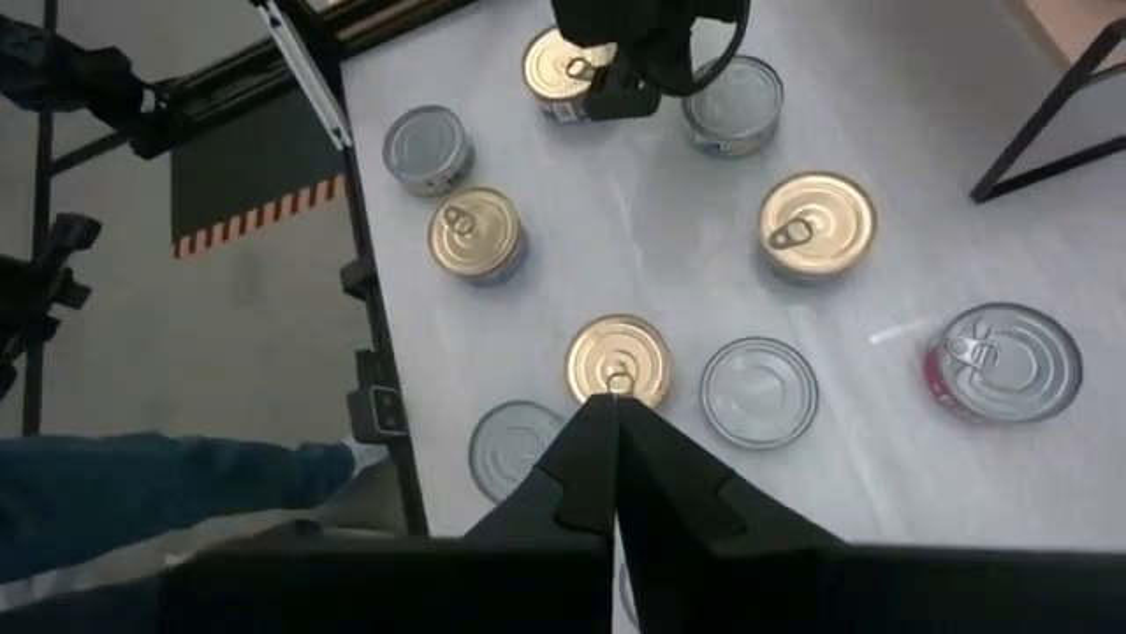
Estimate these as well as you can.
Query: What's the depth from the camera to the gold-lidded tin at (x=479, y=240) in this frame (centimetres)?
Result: 51.2 centimeters
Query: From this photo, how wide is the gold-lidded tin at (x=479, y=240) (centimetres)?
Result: 8.5 centimeters
